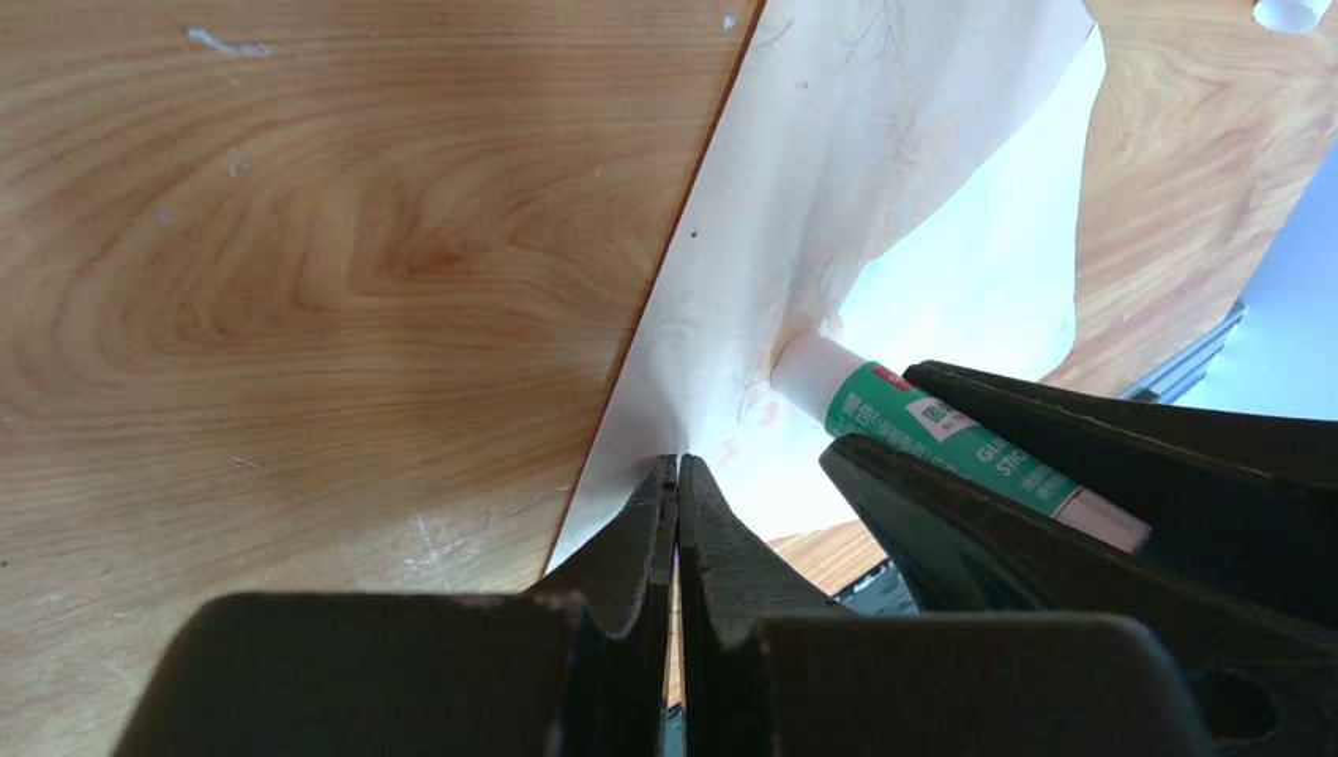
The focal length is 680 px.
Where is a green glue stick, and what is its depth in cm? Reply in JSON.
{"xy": [838, 385], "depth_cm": 14.7}
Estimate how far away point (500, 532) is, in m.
0.13
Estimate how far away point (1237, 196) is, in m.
0.38
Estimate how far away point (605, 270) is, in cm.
11.5
